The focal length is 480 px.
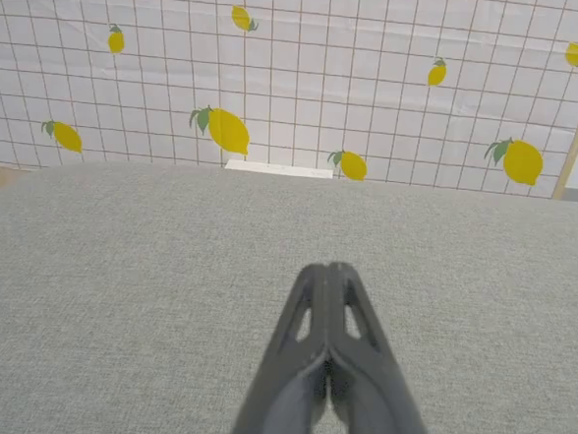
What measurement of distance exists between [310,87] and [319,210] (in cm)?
55.9

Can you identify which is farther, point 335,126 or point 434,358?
point 335,126

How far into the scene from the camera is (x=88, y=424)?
0.22 metres

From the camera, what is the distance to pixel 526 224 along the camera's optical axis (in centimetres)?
39.1

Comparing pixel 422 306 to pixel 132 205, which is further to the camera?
pixel 132 205

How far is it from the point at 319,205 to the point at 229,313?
15.4cm

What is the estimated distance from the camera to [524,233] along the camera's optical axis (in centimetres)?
37.4

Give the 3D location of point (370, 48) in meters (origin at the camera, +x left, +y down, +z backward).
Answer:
(-0.144, -0.298, -0.858)

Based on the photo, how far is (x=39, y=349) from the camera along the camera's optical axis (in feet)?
0.84

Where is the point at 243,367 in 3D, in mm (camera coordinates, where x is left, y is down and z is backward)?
(24, 78, -246)

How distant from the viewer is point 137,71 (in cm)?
92.3

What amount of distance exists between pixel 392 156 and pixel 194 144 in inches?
15.70

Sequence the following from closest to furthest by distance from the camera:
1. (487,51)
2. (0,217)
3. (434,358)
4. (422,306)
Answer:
(434,358), (422,306), (0,217), (487,51)

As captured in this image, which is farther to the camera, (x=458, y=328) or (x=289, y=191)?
(x=289, y=191)

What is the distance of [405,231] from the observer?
0.37 meters

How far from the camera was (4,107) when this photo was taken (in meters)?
0.99

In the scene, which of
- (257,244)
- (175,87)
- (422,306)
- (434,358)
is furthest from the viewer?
(175,87)

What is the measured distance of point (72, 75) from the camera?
3.079 feet

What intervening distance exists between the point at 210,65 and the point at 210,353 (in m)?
0.74

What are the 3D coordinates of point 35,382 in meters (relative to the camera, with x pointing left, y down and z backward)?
(0.127, 0.083, -0.239)

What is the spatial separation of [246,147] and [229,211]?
0.60 m

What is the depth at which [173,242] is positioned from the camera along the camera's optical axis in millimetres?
343

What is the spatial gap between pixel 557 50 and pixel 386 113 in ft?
1.02
